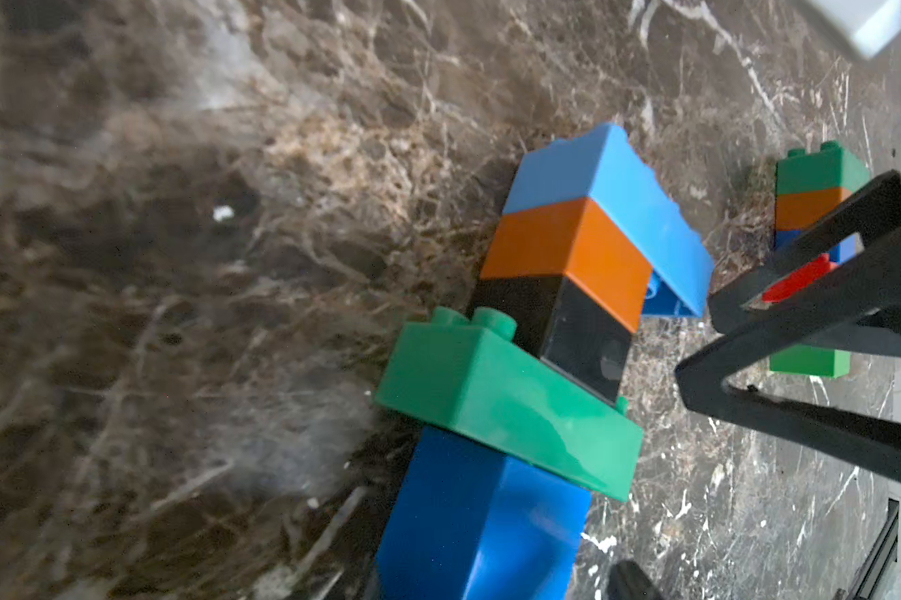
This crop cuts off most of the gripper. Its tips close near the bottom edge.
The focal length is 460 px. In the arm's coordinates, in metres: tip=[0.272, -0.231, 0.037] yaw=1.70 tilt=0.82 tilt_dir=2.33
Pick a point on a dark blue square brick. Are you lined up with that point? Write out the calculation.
Dark blue square brick: pixel (473, 519)
Going straight down, the gripper lands at: (490, 587)
Gap right in the picture ≈ -0.004 m
Gap up in the picture ≈ 0.015 m
Picture right, in the arm's axes = (cos(yaw), sin(yaw)) = (cos(1.70), sin(1.70)) = (-0.129, 0.992)
Picture up, in the arm's axes = (-sin(yaw), cos(yaw)) = (-0.992, -0.129)
Move = gap right * picture right + gap up * picture up = -0.004 * (-0.129, 0.992) + 0.015 * (-0.992, -0.129) = (-0.014, -0.006) m
Goal = tip + move = (0.272, -0.231) + (-0.014, -0.006) = (0.258, -0.237) m
Distance to move = sqrt((-0.014)^2 + (-0.006)^2) = 0.015 m
Lined up (within 0.02 m)? 0.015 < 0.02, so yes
